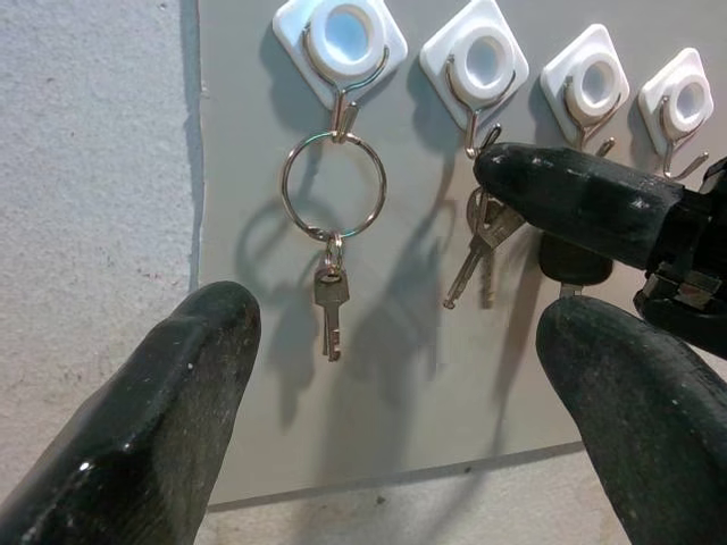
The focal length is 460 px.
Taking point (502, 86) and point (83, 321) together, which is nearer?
point (83, 321)

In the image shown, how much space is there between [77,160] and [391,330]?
0.458ft

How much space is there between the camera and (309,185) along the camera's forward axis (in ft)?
0.594

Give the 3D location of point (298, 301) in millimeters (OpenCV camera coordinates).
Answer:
(-29, 12, 192)

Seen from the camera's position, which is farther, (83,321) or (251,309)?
(83,321)

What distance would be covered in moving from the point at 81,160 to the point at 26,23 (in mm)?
42

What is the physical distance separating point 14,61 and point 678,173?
0.298 m

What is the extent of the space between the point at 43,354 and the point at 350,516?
0.160 metres

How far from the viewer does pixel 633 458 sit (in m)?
0.071

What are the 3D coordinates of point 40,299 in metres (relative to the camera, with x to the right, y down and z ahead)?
(-0.118, 0.010, 0.163)

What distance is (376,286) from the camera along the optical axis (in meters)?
0.203

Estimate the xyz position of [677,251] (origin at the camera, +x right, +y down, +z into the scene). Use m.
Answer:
(0.094, -0.006, 0.138)

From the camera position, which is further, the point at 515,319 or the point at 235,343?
the point at 515,319

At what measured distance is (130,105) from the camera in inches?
6.15

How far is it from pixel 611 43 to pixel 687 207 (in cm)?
11.7

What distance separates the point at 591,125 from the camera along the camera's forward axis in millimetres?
214

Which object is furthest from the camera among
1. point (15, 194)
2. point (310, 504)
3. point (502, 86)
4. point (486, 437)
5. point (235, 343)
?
point (486, 437)

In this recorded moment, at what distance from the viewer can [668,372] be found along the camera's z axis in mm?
67

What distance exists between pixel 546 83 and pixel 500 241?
73mm

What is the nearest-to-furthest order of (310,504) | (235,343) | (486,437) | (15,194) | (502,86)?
(235,343) < (15,194) < (502,86) < (310,504) < (486,437)

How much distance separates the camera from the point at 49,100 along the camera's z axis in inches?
5.84

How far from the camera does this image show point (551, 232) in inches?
6.39

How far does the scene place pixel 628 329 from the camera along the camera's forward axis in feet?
0.256
